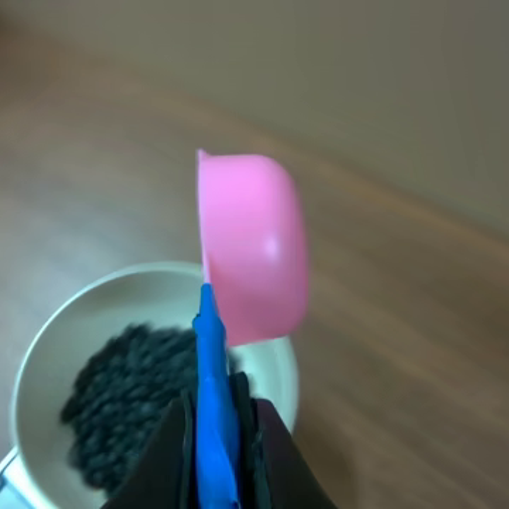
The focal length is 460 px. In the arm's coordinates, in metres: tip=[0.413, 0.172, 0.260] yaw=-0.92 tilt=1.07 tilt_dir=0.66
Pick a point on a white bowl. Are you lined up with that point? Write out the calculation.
White bowl: pixel (149, 291)
Going straight down, the gripper lands at: (223, 421)
Offset right in the image: about -0.061 m
Offset up in the image: about 0.151 m
Image right, in the arm's axes = (cos(yaw), sin(yaw)) = (cos(-0.92), sin(-0.92)) = (0.606, -0.796)
Image up, in the arm's axes = (-sin(yaw), cos(yaw)) = (0.796, 0.606)
Move = offset right * image right + offset up * image up = -0.061 * (0.606, -0.796) + 0.151 * (0.796, 0.606) = (0.083, 0.140) m
Target = tip + move = (0.413, 0.172) + (0.083, 0.140) = (0.496, 0.312) m
Length of the move = sqrt(0.083^2 + 0.140^2) = 0.163 m
Lined up (within 0.02 m)? 0.163 >= 0.02, so no
